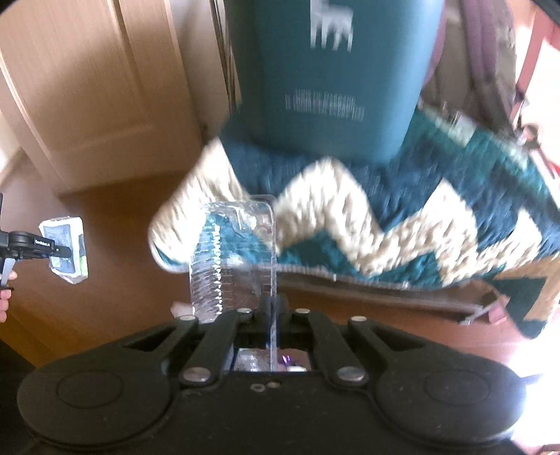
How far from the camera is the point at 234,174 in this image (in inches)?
10.93

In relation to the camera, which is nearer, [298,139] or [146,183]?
[298,139]

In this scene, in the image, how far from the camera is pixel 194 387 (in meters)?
0.050

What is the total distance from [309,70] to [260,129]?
99 millimetres

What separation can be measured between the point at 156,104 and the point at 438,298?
0.866m

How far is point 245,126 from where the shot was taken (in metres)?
0.300

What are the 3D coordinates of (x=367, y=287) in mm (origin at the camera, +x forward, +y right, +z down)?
(481, 181, 100)

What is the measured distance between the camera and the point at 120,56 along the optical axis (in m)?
0.471

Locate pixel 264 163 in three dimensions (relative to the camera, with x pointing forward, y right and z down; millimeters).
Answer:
(279, -12, -80)

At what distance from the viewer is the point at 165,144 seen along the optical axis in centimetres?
74.0

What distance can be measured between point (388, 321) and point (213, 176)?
1.658 ft

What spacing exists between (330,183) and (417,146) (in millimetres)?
157

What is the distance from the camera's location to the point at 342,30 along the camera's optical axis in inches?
5.95

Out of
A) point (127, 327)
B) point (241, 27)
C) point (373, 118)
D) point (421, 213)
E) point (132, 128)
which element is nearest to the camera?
point (241, 27)

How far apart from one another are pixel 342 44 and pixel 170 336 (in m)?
0.225

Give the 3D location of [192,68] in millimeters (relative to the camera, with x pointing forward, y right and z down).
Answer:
(623, -246, -496)

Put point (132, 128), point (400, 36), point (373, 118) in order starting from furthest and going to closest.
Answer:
1. point (132, 128)
2. point (373, 118)
3. point (400, 36)

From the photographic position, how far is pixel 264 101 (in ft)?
0.779

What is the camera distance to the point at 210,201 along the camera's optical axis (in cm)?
30.0

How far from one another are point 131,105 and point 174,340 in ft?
2.570

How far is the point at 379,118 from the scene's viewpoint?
8.58 inches

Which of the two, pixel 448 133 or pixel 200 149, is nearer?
pixel 448 133

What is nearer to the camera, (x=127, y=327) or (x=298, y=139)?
(x=298, y=139)
